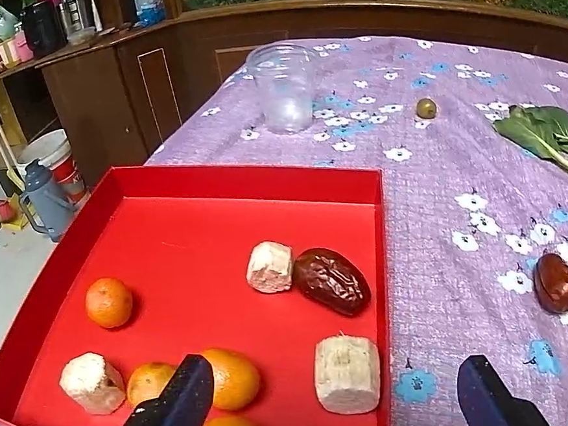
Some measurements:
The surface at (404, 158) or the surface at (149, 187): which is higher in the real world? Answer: The surface at (149, 187)
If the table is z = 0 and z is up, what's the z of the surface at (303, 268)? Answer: 2.8 centimetres
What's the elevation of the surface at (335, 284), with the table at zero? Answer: 2.5 centimetres
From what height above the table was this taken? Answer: 20.8 centimetres
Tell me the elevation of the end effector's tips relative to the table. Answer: 9.0 centimetres
